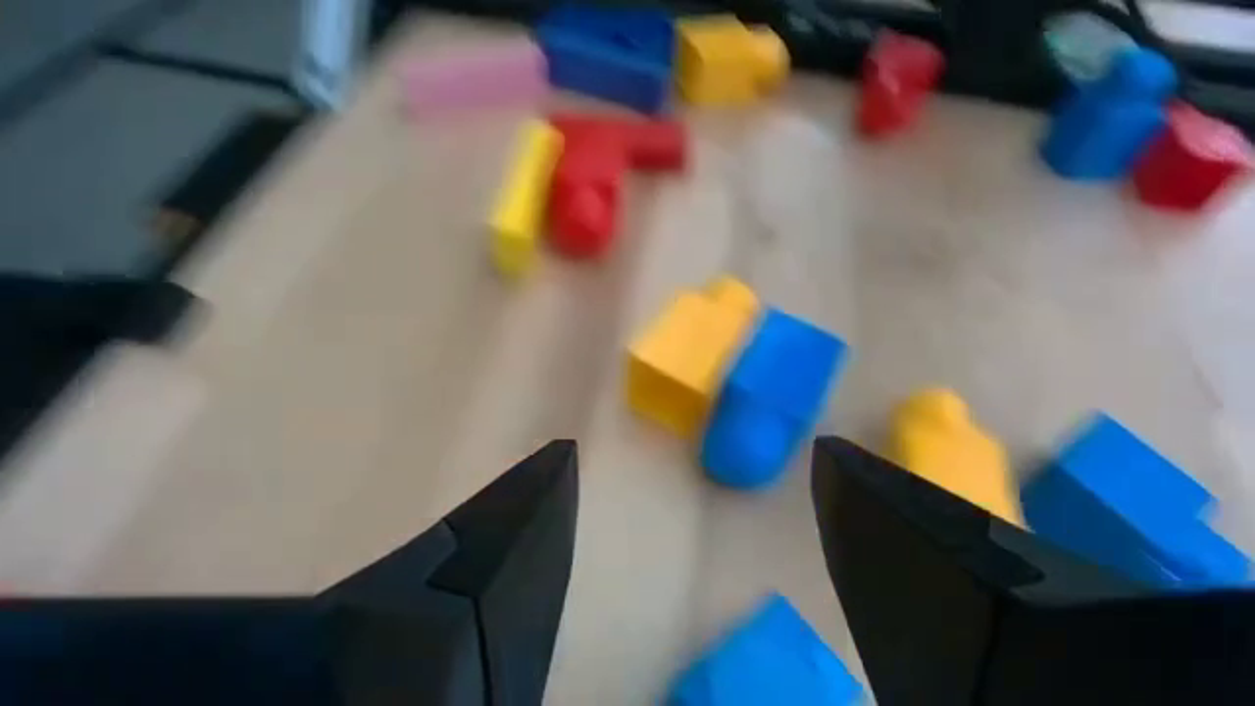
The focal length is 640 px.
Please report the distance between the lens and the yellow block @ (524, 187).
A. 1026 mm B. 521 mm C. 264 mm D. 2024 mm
C
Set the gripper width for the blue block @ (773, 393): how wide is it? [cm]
3.0 cm
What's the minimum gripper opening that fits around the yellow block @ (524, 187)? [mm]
19 mm
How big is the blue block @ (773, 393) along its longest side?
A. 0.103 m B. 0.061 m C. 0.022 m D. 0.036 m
B
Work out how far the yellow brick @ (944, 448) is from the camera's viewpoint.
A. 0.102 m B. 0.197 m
B
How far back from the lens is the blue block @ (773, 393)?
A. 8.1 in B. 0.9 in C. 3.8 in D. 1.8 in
A
